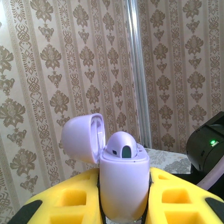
quick q: the surface at (103, 17) under 140 cm from the cam?
(A) No (B) Yes
(B)

Say whether the lilac charging case at (124, 182) is located less than 2.8 cm from the camera that shot this.
(A) Yes (B) No
(B)

In the actual world, the surface at (185, 76) is how far from the surface at (69, 191)?
(A) 75.5 cm (B) 187.7 cm (C) 47.8 cm (D) 119.0 cm
(A)

If you measured from the camera, would the surface at (49, 186) or the surface at (69, 191) be closer?
(A) the surface at (69, 191) (B) the surface at (49, 186)
(A)

Find the depth of the surface at (185, 76).
(A) 73.2 cm (B) 41.4 cm (C) 229.1 cm (D) 129.5 cm
(A)

